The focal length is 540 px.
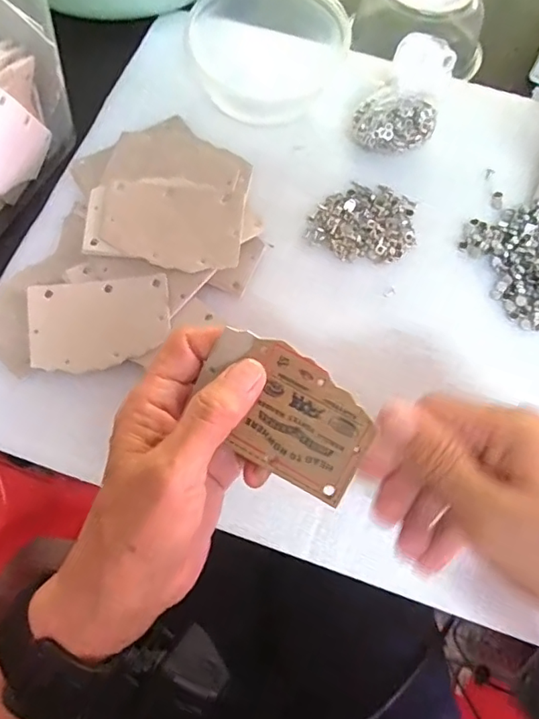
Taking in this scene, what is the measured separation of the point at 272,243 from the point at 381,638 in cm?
32.0

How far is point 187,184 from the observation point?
13.62 inches

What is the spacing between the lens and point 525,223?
359 millimetres

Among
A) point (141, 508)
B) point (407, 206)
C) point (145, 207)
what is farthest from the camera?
point (407, 206)

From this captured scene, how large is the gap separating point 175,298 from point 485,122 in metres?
0.267

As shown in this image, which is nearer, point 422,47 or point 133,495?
point 133,495

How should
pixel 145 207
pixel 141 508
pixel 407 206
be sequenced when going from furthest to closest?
pixel 407 206 → pixel 145 207 → pixel 141 508

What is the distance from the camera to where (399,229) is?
1.197 ft

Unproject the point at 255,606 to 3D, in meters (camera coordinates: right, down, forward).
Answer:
(-0.011, 0.201, 0.437)

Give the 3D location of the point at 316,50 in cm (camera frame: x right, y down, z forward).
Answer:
(3.2, -21.5, 37.4)

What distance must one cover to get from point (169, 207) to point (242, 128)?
0.347 feet

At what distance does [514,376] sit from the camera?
1.083 ft

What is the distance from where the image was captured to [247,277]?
35.4 centimetres

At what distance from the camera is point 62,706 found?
230 millimetres

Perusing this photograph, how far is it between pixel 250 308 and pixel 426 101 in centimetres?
19.3

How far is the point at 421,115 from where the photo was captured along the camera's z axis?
0.370m

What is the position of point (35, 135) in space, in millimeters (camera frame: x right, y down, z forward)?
(-156, -149, 356)

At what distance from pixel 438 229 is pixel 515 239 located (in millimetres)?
51

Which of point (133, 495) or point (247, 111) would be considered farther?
point (247, 111)

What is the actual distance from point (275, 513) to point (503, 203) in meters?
0.265

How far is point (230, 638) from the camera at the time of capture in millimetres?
425

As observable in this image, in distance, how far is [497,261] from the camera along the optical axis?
1.171 feet

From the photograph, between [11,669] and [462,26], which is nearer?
[11,669]
